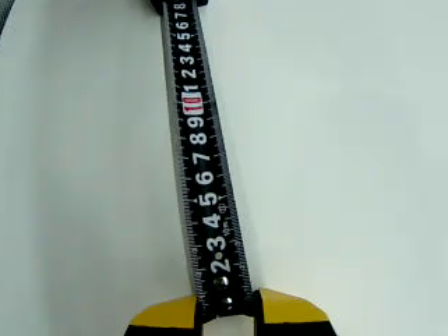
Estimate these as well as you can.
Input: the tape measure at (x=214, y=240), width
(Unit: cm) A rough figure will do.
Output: 2
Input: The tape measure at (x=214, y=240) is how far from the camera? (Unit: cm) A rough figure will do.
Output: 12
